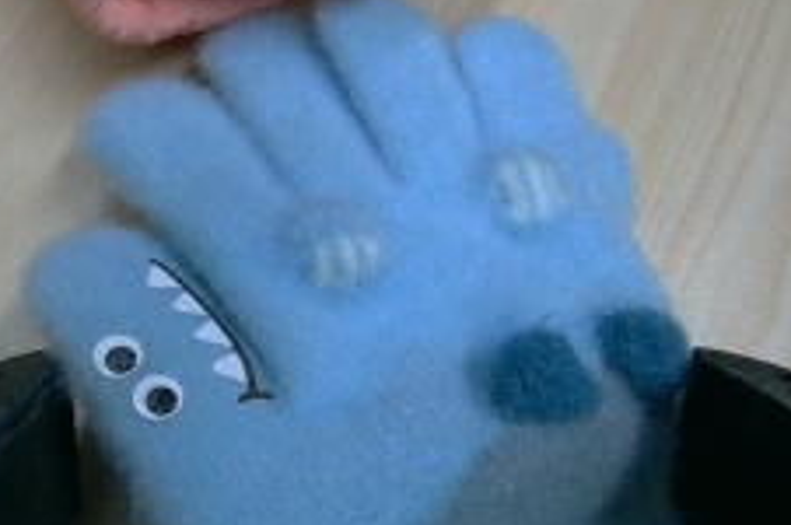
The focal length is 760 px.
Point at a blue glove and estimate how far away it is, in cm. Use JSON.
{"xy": [376, 351], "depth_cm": 8.7}
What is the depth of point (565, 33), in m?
0.14
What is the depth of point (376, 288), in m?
0.09
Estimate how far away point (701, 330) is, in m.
0.12
